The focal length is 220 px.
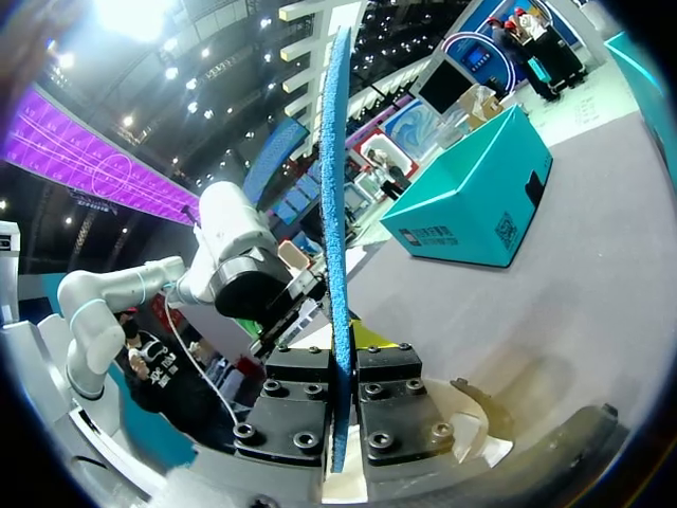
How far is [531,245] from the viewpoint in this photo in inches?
9.56

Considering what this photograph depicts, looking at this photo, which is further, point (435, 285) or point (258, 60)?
point (258, 60)

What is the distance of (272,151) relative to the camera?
7359 millimetres

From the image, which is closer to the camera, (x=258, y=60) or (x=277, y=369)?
(x=277, y=369)

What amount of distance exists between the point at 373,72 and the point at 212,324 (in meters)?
10.150

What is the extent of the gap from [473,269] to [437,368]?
0.606ft

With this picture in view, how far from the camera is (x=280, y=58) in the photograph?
194.91 inches

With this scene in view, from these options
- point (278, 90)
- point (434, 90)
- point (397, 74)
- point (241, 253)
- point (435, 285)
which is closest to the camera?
point (241, 253)

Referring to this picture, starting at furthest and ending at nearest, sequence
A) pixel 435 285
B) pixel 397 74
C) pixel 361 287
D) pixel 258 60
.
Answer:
pixel 397 74 → pixel 258 60 → pixel 361 287 → pixel 435 285

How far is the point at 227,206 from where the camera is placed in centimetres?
30.8

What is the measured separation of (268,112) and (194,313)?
6.725 meters

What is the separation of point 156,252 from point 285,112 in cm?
682.5

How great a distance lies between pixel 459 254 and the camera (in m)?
0.364

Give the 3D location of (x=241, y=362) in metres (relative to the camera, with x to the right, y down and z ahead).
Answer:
(-2.363, 2.767, 4.302)

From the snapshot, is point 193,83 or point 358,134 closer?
point 193,83

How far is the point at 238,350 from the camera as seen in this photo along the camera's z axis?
4.339 metres

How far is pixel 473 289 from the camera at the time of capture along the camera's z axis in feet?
0.990

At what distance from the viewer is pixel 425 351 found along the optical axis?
284mm

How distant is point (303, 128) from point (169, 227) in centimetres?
604.0

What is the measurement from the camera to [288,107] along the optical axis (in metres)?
6.987

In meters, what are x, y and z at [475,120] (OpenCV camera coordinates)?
(2.394, -2.236, 3.101)

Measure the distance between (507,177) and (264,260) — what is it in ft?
1.166

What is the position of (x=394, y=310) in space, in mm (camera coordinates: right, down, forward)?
(110, 146, 466)
